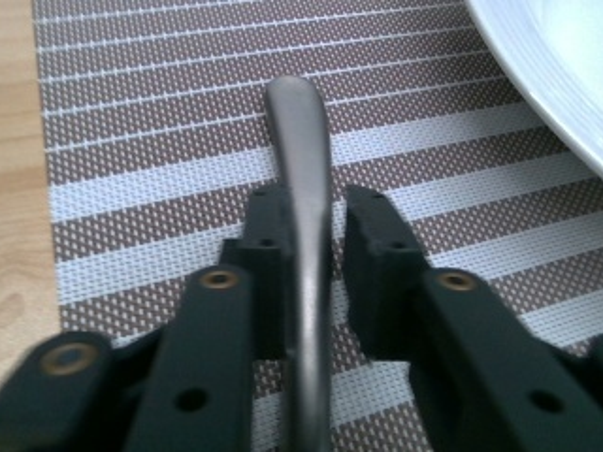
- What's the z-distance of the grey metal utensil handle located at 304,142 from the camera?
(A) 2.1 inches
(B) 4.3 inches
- (B)
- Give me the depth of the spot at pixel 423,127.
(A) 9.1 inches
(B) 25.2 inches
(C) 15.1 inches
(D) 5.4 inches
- (D)
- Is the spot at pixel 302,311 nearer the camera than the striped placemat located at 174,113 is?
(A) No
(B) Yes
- (B)
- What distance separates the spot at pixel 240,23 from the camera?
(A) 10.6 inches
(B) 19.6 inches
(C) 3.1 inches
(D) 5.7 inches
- (D)
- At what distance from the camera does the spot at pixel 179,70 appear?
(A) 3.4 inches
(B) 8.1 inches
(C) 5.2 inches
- (C)
